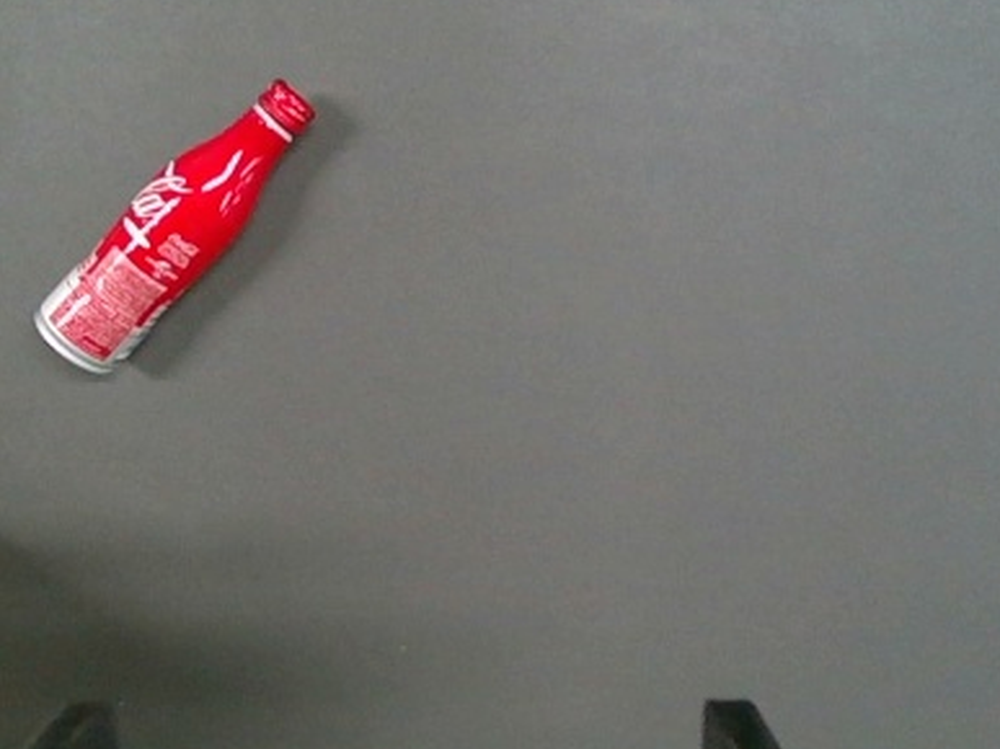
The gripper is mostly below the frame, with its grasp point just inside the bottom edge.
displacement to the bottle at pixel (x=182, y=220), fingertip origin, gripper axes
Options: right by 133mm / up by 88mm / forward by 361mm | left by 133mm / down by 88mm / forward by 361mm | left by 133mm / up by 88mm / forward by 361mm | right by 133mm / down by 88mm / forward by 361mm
left by 133mm / up by 88mm / forward by 361mm

